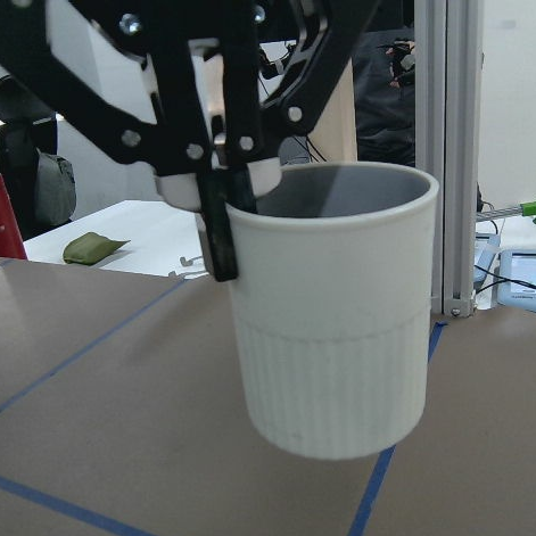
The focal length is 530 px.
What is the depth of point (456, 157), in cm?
55.0
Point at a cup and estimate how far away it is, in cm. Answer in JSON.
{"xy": [331, 289], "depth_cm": 16.2}
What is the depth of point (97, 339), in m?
0.666
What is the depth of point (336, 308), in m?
0.165
